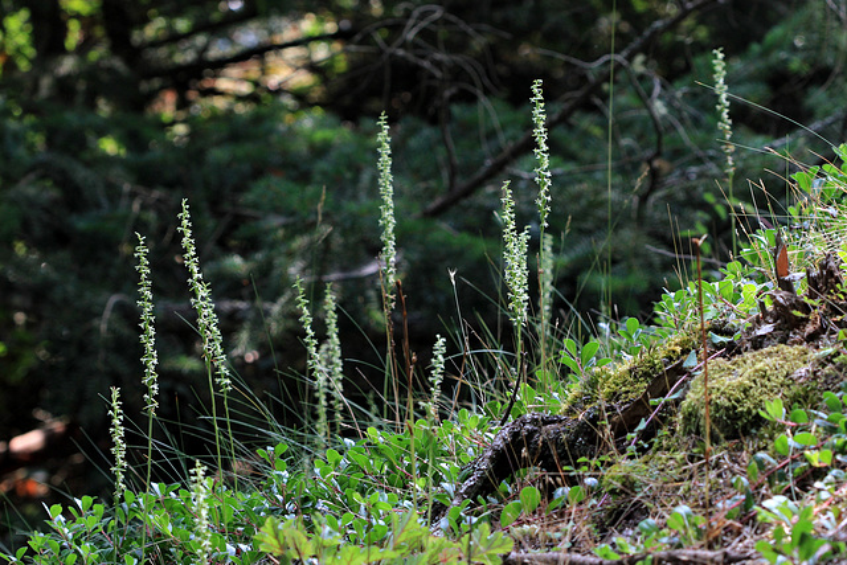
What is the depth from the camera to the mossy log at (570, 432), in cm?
354.2
